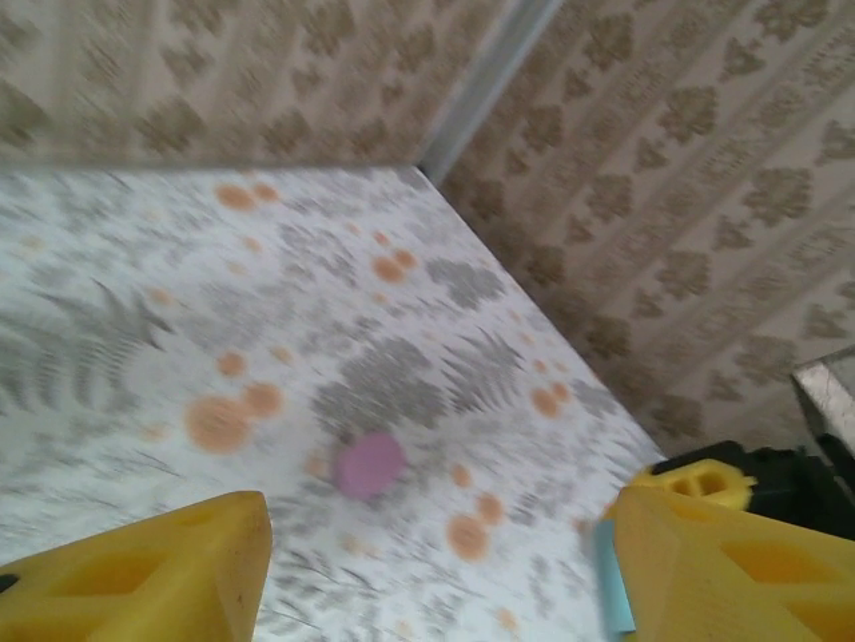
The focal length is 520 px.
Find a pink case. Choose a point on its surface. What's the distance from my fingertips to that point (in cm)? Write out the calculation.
Where the fingertips would meet: pixel (442, 512), depth ≈ 9.4 cm
Pink case: pixel (370, 464), depth ≈ 40.1 cm
Forward = object depth - fingertip depth = 40.1 - 9.4 = 30.7 cm
Right of the fingertips ≈ -4.9 cm
Down from the fingertips ≈ 7.6 cm
Straight-line distance = sqrt(forward^2 + right^2 + down^2) = sqrt(30.7^2 + (-4.9)^2 + 7.6^2) = 32.0 cm
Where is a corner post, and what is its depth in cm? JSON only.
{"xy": [474, 95], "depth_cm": 77.8}
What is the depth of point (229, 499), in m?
0.086
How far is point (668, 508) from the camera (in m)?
0.079
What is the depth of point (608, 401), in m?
0.679
